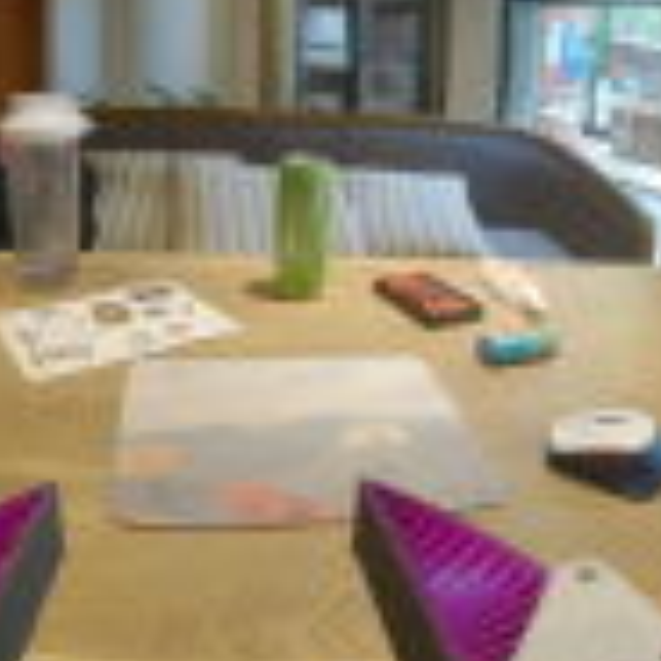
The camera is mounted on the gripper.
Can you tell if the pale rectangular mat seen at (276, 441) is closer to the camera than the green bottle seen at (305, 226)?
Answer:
Yes
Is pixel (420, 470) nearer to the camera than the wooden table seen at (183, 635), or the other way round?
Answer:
The wooden table seen at (183, 635)
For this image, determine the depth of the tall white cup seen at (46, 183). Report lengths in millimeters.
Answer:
About 634 millimeters
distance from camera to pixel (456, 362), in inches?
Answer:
About 23.9 inches
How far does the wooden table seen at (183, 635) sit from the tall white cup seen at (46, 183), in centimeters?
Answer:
About 53.0 centimeters
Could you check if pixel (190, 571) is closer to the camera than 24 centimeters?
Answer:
No
